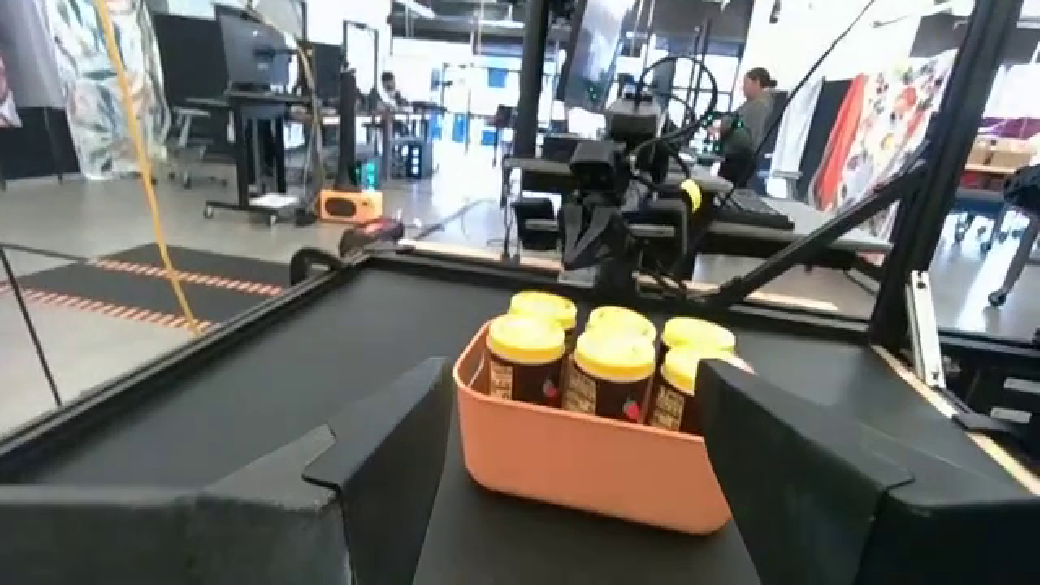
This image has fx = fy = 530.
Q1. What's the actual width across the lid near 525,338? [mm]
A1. Best guess: 46 mm.

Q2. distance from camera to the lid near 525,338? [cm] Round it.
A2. It's roughly 33 cm from the lens.

